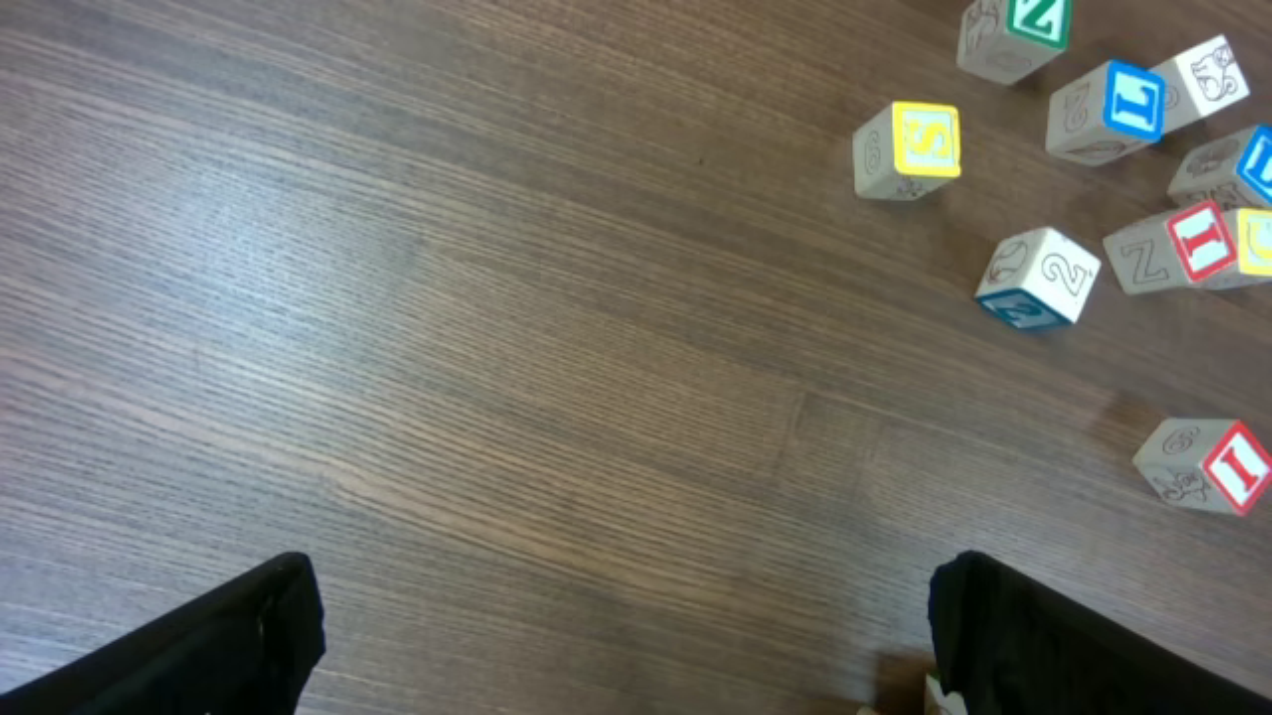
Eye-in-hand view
Can you estimate how wide the yellow-faced cube at (907, 147) actually is?
[a] 1.6 inches
[b] 2.5 inches
[a] 1.6 inches
Estimate the distance that separates the yellow-faced cube at (907, 147) and the blue-faced cube at (1106, 120).
[a] 2.7 inches
[b] 5.6 inches
[c] 3.8 inches
[d] 1.8 inches
[c] 3.8 inches
Say the depth of the red-faced cube at (1203, 463).
[a] 16.5 inches
[b] 10.5 inches
[b] 10.5 inches
